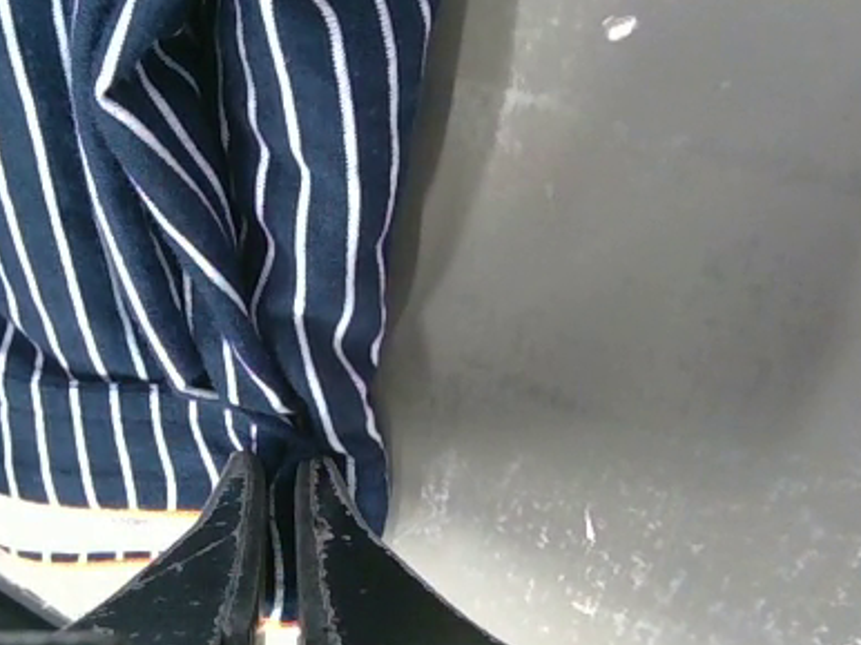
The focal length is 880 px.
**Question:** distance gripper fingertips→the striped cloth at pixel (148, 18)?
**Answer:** around 0.076 metres

